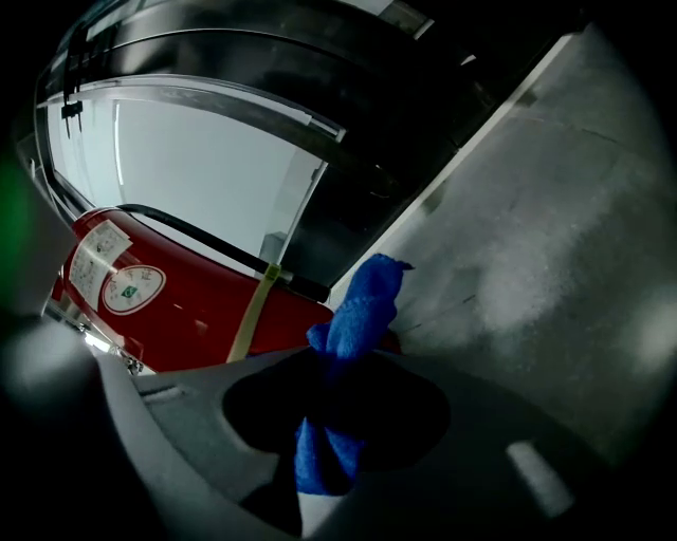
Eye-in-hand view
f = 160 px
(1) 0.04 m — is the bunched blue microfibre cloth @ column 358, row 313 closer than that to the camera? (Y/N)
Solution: N.
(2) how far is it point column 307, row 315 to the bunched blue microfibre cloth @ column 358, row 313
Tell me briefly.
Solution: Point column 307, row 315 and the bunched blue microfibre cloth @ column 358, row 313 are 0.07 m apart.
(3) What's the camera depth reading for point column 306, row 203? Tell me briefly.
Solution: Along the camera's viewing axis, point column 306, row 203 is 0.28 m out.
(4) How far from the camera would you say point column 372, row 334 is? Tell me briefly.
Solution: In camera coordinates, point column 372, row 334 has a depth of 0.09 m.
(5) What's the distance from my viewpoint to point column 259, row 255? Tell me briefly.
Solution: In this image, the depth of point column 259, row 255 is roughly 0.42 m.
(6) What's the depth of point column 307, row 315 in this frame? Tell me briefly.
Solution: From the lens, point column 307, row 315 is about 0.14 m away.
